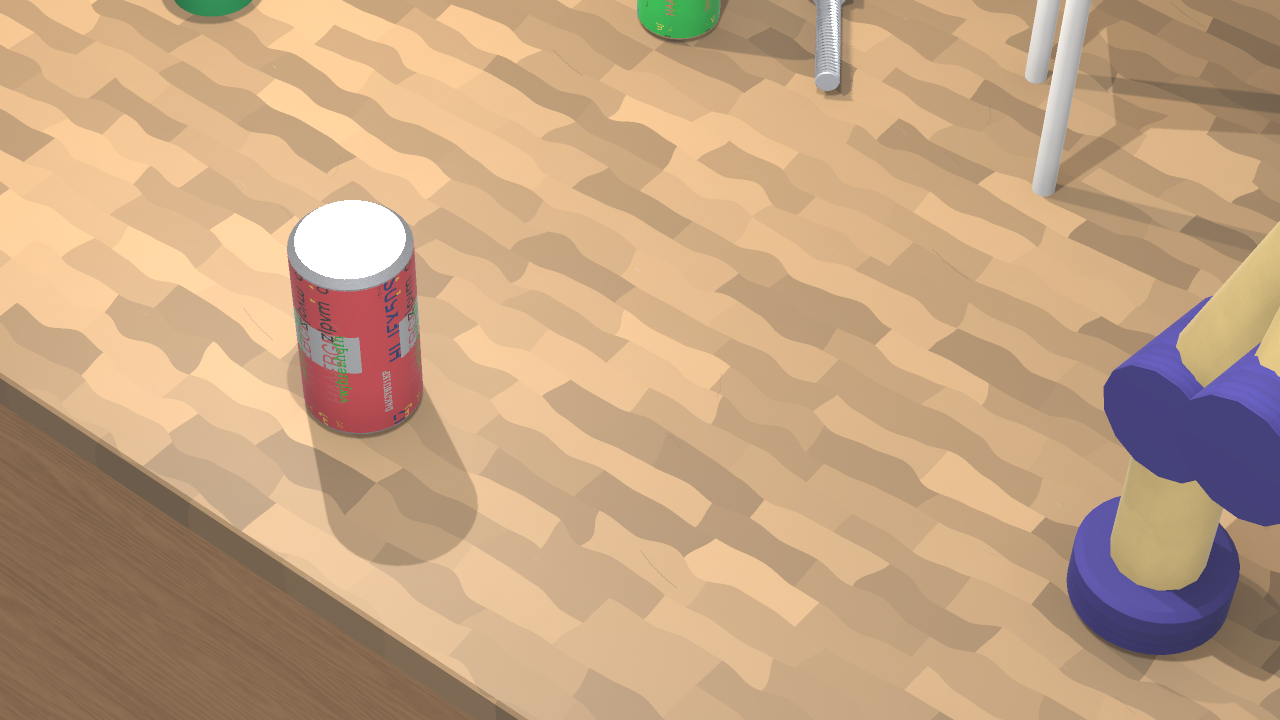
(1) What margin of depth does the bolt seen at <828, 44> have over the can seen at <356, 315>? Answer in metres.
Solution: 0.27 m.
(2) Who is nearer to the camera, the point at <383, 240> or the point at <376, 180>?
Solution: The point at <383, 240>.
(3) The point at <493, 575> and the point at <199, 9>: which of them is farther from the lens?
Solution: The point at <199, 9>.
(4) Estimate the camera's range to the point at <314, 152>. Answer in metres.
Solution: 1.57 m.
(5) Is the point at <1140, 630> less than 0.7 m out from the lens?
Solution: Nope.
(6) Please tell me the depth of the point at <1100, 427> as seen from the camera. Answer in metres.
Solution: 1.44 m.
